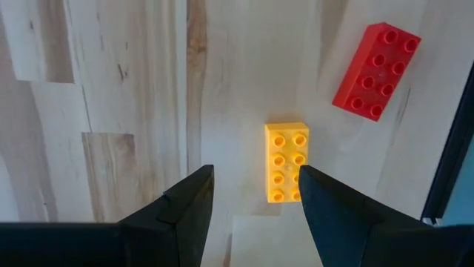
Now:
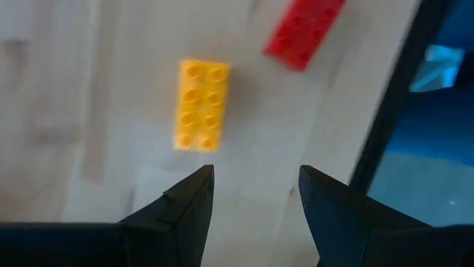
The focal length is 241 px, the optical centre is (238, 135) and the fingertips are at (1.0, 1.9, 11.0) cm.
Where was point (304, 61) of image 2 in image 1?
[376, 115]
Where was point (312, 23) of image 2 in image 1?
[383, 79]
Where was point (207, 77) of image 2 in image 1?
[290, 144]
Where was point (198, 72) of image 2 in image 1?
[283, 141]
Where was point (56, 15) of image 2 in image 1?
[153, 110]
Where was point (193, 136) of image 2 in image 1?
[284, 191]
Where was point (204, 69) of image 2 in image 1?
[287, 138]
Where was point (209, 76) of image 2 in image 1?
[293, 143]
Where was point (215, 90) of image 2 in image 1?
[299, 154]
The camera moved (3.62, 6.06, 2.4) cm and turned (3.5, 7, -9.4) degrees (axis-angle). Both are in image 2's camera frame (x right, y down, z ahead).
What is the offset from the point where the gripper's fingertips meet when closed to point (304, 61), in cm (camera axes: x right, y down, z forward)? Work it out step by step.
Match in image 1: (376, 115)
Lens distortion: small
With the camera's turn undone = (376, 115) rotated by (-3.5, -7, 9.4) degrees = (339, 150)
Parallax in y = 150 − 61 = 89 px
Pixels from centre = 150 − 135 = 15 px
Depth = (focal length × move down − pixels from centre × move ahead) ÷ parallax = (241 × 6.06 − 15 × 2.4) ÷ 89 = (1460.46 − 36) ÷ 89 = 1424.46 ÷ 89 = 16.0 cm
Right of the camera = (x − centre x) × depth ÷ focal length = (304 − 238) × 16.0 ÷ 241 = 4.4 cm
Down from the camera = (y − centre y) × depth ÷ focal length = (61 − 135) × 16.0 ÷ 241 = -4.9 cm
From the fingertips = (right, down, depth) − fingertips = (4.4, -4.9, 16.0) − (1.0, 1.9, 11.0) = (3.4, -6.8, 5.0) cm
Would the fingertips close on that exact spot? no
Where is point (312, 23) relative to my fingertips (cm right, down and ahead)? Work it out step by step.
Match in image 1: (383, 79)
Lens distortion: small
With the camera's turn undone = (383, 79) rotated by (-3.5, -7, 9.4) degrees = (350, 118)
Parallax in y = 118 − 23 = 95 px
Pixels from centre = 118 − 135 = -17 px
Depth = (focal length × move down − pixels from centre × move ahead) ÷ parallax = (241 × 6.06 − (-17) × 2.4) ÷ 95 = (1460.46 − (-40.8)) ÷ 95 = 1501.26 ÷ 95 = 15.8 cm
Right of the camera = (x − centre x) × depth ÷ focal length = (312 − 238) × 15.8 ÷ 241 = 4.9 cm
Down from the camera = (y − centre y) × depth ÷ focal length = (23 − 135) × 15.8 ÷ 241 = -7.3 cm
From the fingertips = (right, down, depth) − fingertips = (4.9, -7.3, 15.8) − (1.0, 1.9, 11.0) = (3.9, -9.2, 4.8) cm
Would the fingertips close on that exact spot? no
